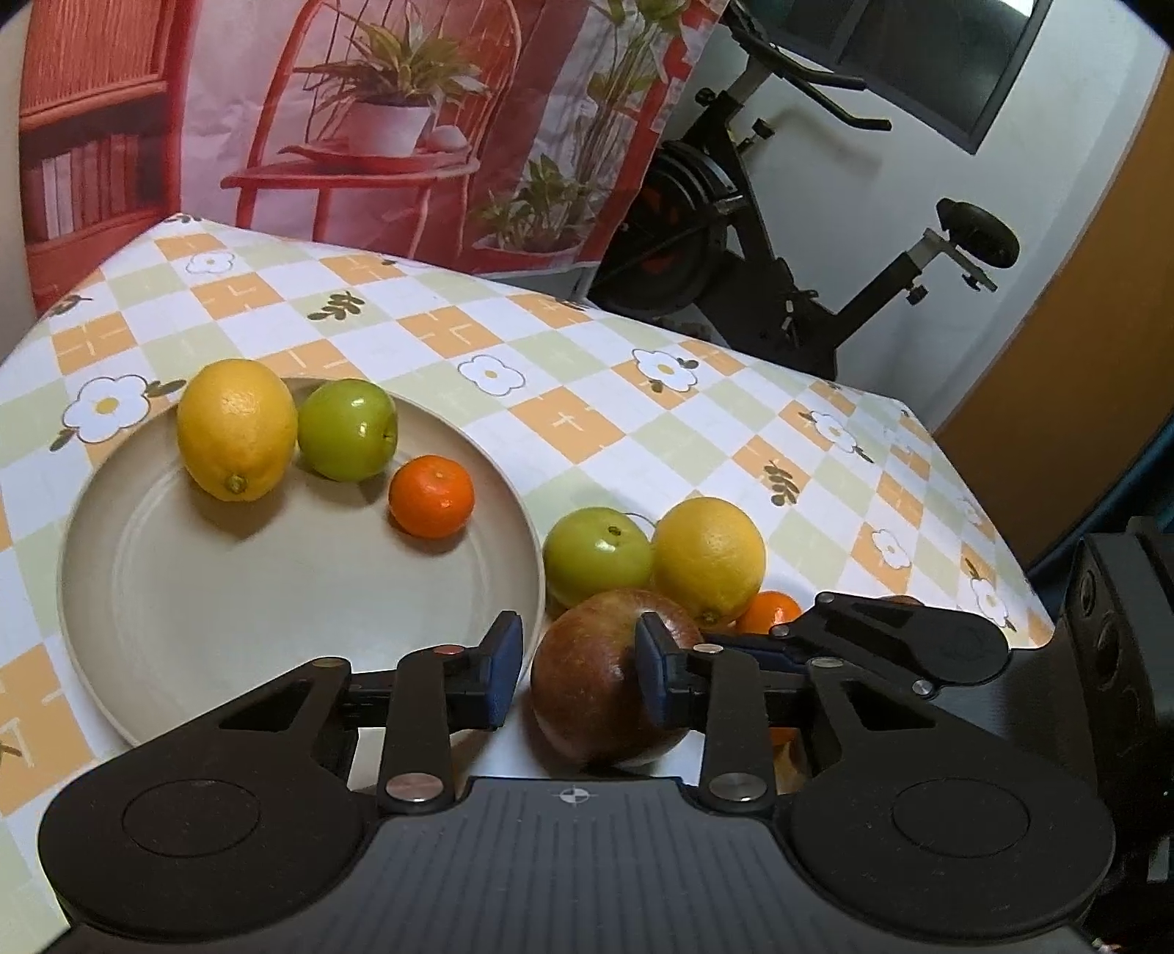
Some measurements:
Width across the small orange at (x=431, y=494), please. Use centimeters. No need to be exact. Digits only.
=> 4
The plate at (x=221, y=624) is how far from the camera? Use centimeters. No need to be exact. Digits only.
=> 17
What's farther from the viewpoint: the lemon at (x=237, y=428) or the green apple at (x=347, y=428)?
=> green apple
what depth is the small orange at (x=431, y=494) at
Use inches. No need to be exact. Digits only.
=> 9
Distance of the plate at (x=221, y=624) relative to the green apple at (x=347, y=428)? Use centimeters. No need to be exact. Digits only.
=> 10
